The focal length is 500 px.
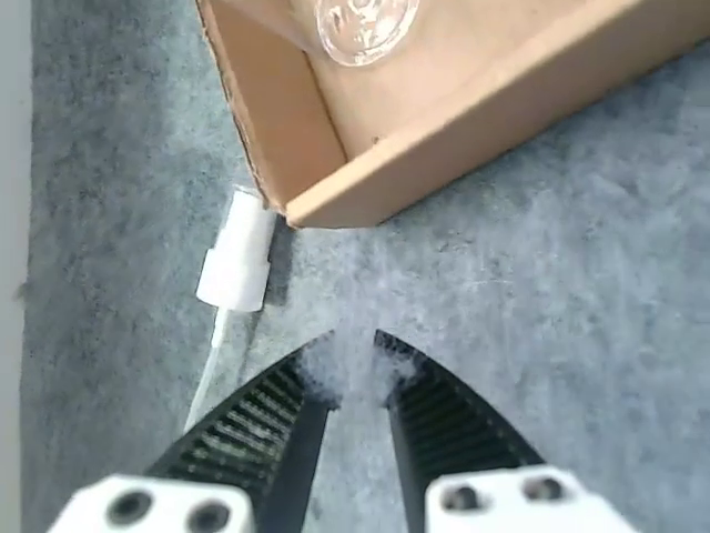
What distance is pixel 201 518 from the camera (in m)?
0.07

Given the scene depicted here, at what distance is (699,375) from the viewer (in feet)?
0.36

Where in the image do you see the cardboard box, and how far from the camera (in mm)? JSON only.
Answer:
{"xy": [477, 123], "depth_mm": 101}

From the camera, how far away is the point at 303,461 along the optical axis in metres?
0.10

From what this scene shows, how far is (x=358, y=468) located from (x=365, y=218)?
0.08m

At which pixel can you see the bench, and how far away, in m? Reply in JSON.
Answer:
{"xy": [555, 322], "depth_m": 0.127}

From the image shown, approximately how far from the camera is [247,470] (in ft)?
0.28

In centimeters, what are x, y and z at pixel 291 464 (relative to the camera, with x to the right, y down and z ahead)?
(-1.2, 3.6, 9.2)

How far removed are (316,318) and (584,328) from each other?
83 millimetres

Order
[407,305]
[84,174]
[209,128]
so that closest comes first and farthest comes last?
1. [407,305]
2. [209,128]
3. [84,174]

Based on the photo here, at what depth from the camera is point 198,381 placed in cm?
20.5

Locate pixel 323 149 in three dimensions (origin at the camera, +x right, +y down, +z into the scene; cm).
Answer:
(-0.9, -3.5, 14.8)

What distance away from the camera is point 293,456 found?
0.308 ft

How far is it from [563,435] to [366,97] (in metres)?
0.11

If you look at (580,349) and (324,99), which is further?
(324,99)

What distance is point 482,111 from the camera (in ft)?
0.31

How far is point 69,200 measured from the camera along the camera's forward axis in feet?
0.84

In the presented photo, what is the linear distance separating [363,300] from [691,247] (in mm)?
87

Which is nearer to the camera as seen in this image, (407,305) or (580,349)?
(580,349)
